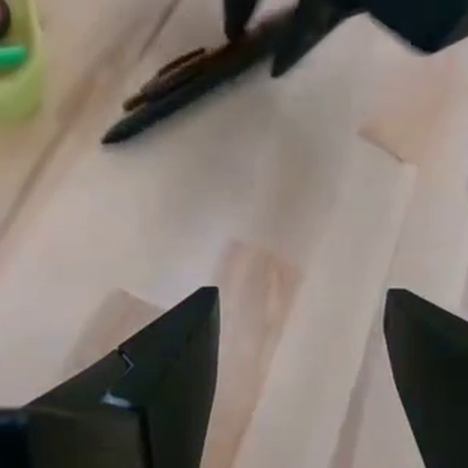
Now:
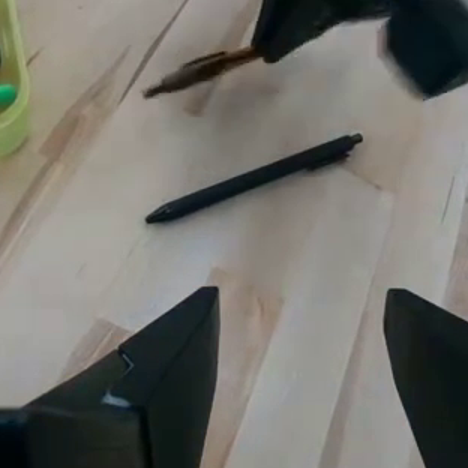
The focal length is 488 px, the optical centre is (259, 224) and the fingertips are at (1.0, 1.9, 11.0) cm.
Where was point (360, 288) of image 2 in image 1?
[382, 262]
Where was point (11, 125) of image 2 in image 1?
[21, 88]
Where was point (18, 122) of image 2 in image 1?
[29, 85]
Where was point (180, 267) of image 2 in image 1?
[198, 238]
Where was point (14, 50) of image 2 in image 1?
[25, 10]
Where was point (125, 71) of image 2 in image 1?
[140, 34]
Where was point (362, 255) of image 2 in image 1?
[383, 228]
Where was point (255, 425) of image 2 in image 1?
[272, 403]
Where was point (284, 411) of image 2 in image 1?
[301, 389]
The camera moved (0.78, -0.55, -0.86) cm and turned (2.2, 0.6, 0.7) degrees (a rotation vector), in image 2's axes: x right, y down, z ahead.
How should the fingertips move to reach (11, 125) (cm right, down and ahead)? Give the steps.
Same point in image 1: (21, 88)
Lens distortion: small
Corrected for the turn = (21, 88) rotated by (-2.2, -0.6, -0.7) degrees = (15, 110)
Parallax in y = 110 - 125 = -15 px
Pixels from centre = 110 - 224 = -114 px
Depth = (focal length * move down - pixels from centre * move ahead) / parallax = (488 * (-0.55) - (-114) * (-0.86)) / (-15) = (-268.4 - 98.04) / (-15) = -366.44 / (-15) = 24.4 cm
Right of the camera = (x - centre x) * depth / focal length = (11 - 259) * 24.4 / 488 = -12.4 cm
Down from the camera = (y - centre y) * depth / focal length = (125 - 224) * 24.4 / 488 = -5.0 cm
Offset = (right, down, depth) - fingertips = (-12.4, -5.0, 24.4) - (1.0, 1.9, 11.0) = (-13.4, -6.9, 13.4) cm
Between the fingers? no
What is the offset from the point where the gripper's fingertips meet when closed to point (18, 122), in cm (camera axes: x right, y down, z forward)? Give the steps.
Same point in image 1: (29, 85)
Lens distortion: small
Corrected for the turn = (29, 85) rotated by (-2.2, -0.6, -0.7) degrees = (24, 107)
Parallax in y = 107 - 122 = -15 px
Pixels from centre = 107 - 224 = -117 px
Depth = (focal length * move down - pixels from centre * move ahead) / parallax = (488 * (-0.55) - (-117) * (-0.86)) / (-15) = (-268.4 - 100.62) / (-15) = -369.02 / (-15) = 24.6 cm
Right of the camera = (x - centre x) * depth / focal length = (18 - 259) * 24.6 / 488 = -12.1 cm
Down from the camera = (y - centre y) * depth / focal length = (122 - 224) * 24.6 / 488 = -5.1 cm
Offset = (right, down, depth) - fingertips = (-12.1, -5.1, 24.6) - (1.0, 1.9, 11.0) = (-13.1, -7.0, 13.6) cm
Between the fingers? no
